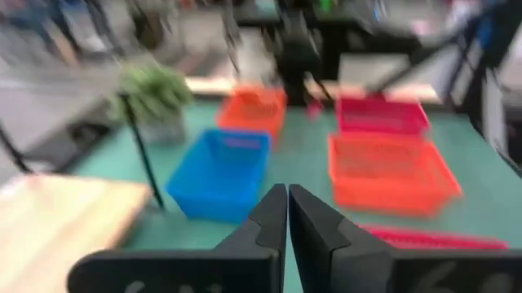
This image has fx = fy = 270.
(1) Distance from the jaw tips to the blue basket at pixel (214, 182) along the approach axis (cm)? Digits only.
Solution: 27.4
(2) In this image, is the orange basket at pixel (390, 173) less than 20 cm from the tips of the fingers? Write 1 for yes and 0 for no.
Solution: 0
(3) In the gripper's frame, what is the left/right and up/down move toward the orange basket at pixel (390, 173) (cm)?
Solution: 19.0 to the right, 12.4 down
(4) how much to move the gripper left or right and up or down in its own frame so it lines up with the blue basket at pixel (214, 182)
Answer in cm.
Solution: 8.7 to the left, 13.5 down
